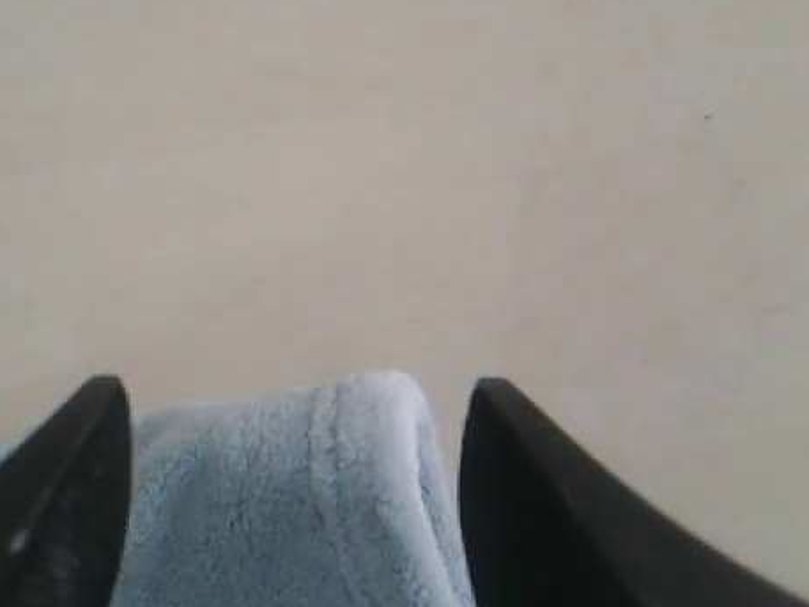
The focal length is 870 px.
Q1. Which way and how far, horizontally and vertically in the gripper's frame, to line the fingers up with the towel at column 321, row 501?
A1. 0.4cm right; 4.6cm down

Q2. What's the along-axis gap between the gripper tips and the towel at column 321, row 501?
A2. about 4.4cm

